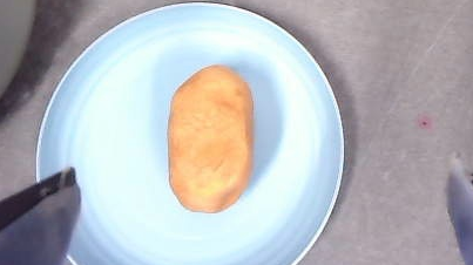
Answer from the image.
<question>Suppose the plate at column 157, row 255 moved straight down the image without any sideways drift. Would it end up in the left half of the frame?</question>
<answer>yes</answer>
<question>To centre the plate at column 157, row 255 in the photo, should the camera be panned left or right?</question>
<answer>left</answer>
